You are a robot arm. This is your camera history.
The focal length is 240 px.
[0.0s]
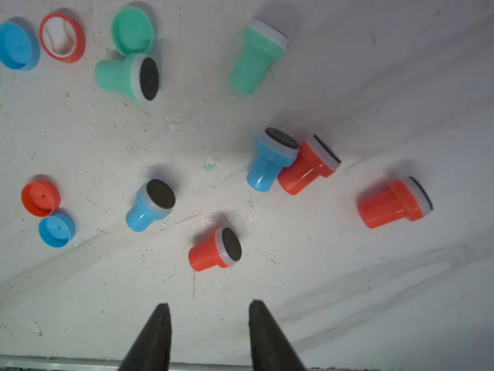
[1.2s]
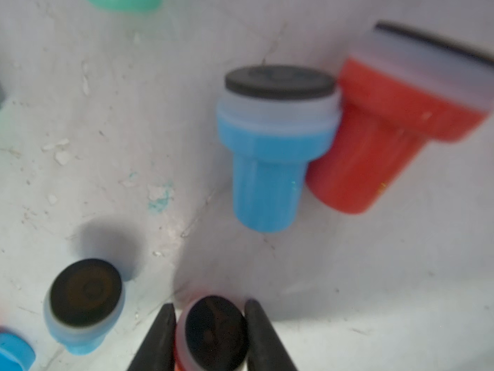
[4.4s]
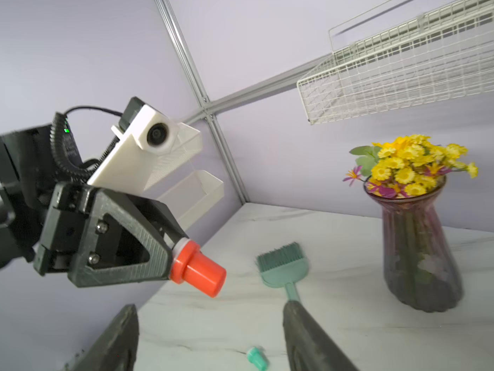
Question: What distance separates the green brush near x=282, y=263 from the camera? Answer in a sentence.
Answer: In camera coordinates, the green brush near x=282, y=263 has a depth of 637 millimetres.

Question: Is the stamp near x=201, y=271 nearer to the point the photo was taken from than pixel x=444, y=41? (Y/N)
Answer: Y.

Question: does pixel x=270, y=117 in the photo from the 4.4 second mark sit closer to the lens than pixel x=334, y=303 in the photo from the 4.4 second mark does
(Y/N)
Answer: N.

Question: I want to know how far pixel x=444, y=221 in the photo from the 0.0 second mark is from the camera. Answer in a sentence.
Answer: The z-distance from the camera to pixel x=444, y=221 in the photo from the 0.0 second mark is 199 millimetres.

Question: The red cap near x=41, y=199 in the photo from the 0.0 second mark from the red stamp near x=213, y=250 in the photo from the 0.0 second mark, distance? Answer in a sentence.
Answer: The red cap near x=41, y=199 in the photo from the 0.0 second mark and the red stamp near x=213, y=250 in the photo from the 0.0 second mark sit about 144 millimetres from each other.

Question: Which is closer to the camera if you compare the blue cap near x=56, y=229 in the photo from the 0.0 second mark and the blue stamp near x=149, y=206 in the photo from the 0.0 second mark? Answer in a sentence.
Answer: Depth-wise, of the blue cap near x=56, y=229 in the photo from the 0.0 second mark and the blue stamp near x=149, y=206 in the photo from the 0.0 second mark, the nearer is the blue stamp.

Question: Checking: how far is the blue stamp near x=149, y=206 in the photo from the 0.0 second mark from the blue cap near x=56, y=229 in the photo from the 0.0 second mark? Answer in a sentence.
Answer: The straight-line distance between the blue stamp near x=149, y=206 in the photo from the 0.0 second mark and the blue cap near x=56, y=229 in the photo from the 0.0 second mark is 97 millimetres.

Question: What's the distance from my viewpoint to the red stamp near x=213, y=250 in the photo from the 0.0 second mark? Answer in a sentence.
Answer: Seen from the camera, the red stamp near x=213, y=250 in the photo from the 0.0 second mark lies at a depth of 164 millimetres.

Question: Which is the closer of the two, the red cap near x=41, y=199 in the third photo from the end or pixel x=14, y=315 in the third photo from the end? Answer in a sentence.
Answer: Of the two, the red cap near x=41, y=199 in the third photo from the end and pixel x=14, y=315 in the third photo from the end, the one nearest the camera is the red cap near x=41, y=199 in the third photo from the end.

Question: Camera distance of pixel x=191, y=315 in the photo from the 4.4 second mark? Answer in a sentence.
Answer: The camera is separated from pixel x=191, y=315 in the photo from the 4.4 second mark by 604 millimetres.

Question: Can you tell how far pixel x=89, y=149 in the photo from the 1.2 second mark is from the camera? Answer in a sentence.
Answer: From the lens, pixel x=89, y=149 in the photo from the 1.2 second mark is about 73 millimetres away.

